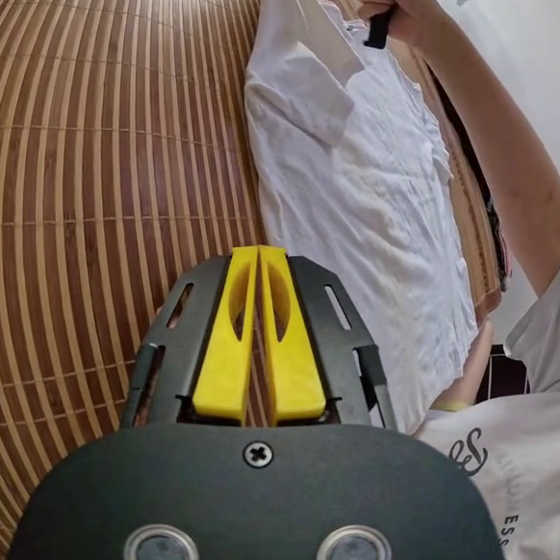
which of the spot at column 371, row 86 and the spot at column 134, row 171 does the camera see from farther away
The spot at column 371, row 86

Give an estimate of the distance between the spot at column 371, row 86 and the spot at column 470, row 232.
Roughly 110.2 cm

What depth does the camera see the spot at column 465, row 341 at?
Roughly 110.0 cm

